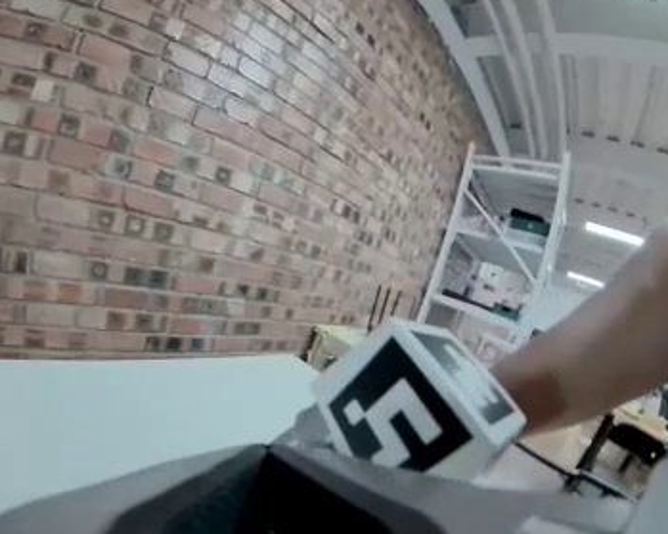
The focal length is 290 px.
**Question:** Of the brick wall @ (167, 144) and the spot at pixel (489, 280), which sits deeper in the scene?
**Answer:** spot at pixel (489, 280)

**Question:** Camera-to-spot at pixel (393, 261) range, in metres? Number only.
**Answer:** 1.73

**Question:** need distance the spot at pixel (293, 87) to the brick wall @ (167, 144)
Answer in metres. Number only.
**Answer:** 0.50

